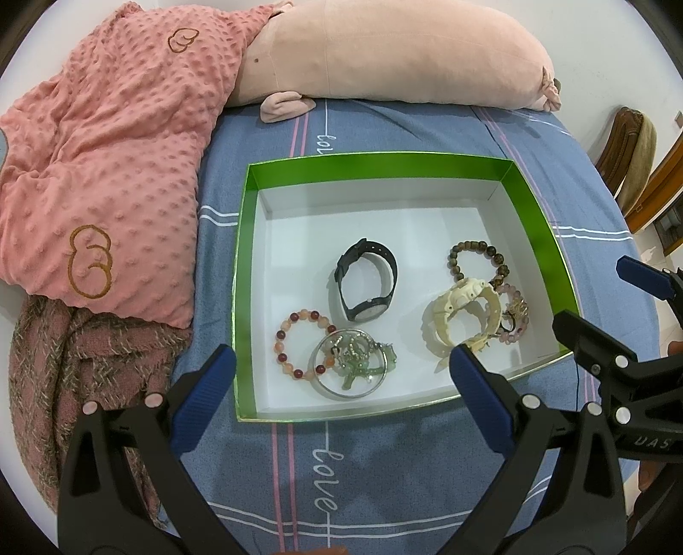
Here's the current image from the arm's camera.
Find the distance between point (503, 297) and the camera. [cm] No need to be exact. Answer in a sentence.
Answer: I'd estimate 24 cm.
Measure point (360, 313) to point (414, 362), straight line. [cm] No need to be exact. Answer in a sentence.
Answer: It comes to 7 cm.
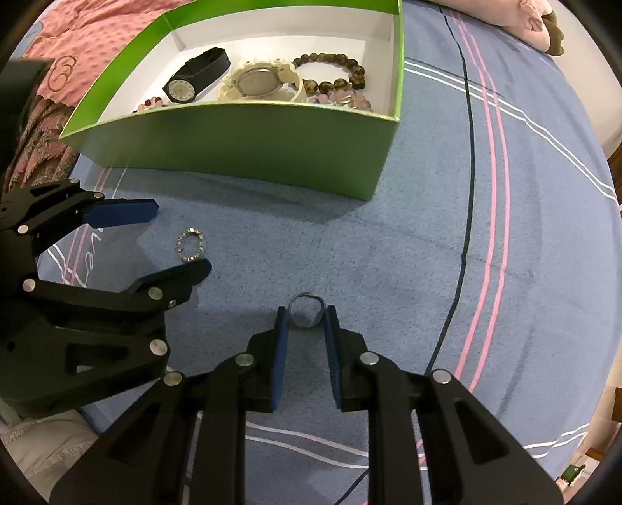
Find the distance between point (389, 234) and the camera. [cm] No need to be exact. Answer in a sentence.
Answer: I'd estimate 14 cm.
Measure point (446, 283) to point (153, 142), straight line. [cm] No need to be exact. Answer in a sentence.
Answer: It comes to 20 cm.
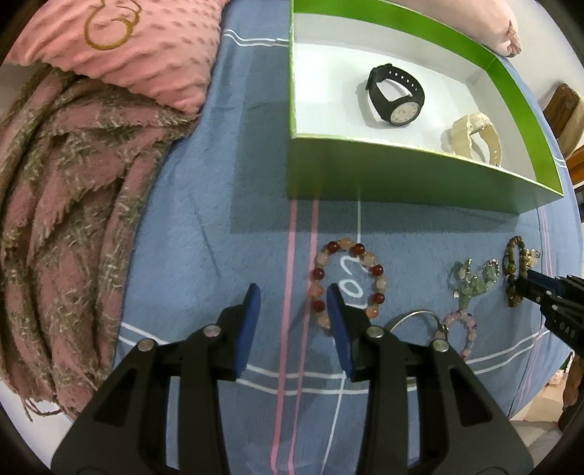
Find the distance between point (418, 235) and the camera. [cm] No need to be exact. Answer in a sentence.
Answer: I'd estimate 15 cm.
Measure point (418, 235) to point (200, 356), straight line. [cm] No need to be exact. Answer in a sentence.
Answer: It comes to 16 cm.
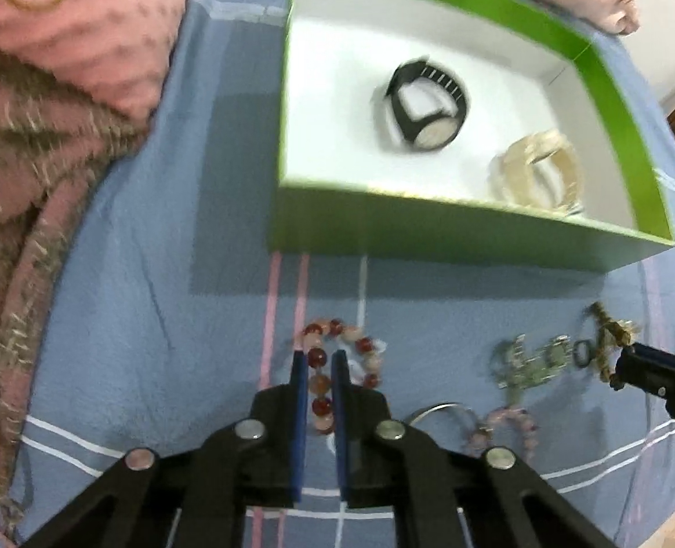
Find the distance between point (152, 75) and the camera. [cm] No need to be exact. Answer in a sentence.
Answer: I'd estimate 16 cm.
Measure point (347, 53) to point (91, 245), straight line. [cm] No need to be exact. Answer in a sentence.
Answer: It comes to 21 cm.
